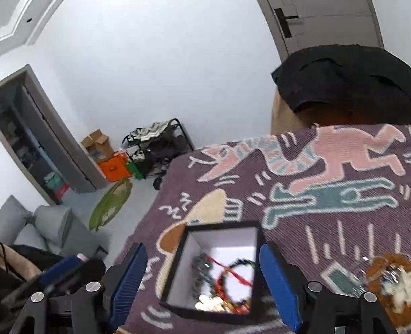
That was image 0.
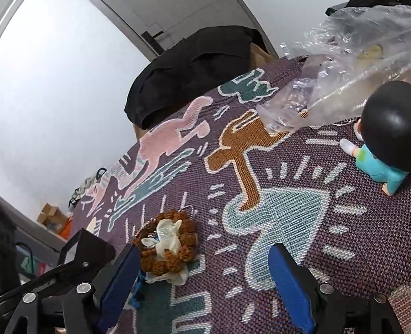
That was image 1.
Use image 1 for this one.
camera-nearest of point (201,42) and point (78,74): point (201,42)
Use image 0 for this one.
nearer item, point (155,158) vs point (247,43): point (247,43)
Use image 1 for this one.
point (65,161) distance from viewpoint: 5.8 ft
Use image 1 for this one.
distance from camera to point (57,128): 5.1 ft
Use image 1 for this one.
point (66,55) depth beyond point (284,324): 3.7 ft
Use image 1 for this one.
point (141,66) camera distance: 4.8 ft
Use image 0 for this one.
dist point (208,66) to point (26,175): 6.8 ft
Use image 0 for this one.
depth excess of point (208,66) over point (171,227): 3.8 ft
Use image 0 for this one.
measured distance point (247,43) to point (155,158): 4.4 ft
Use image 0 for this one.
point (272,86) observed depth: 4.8 ft
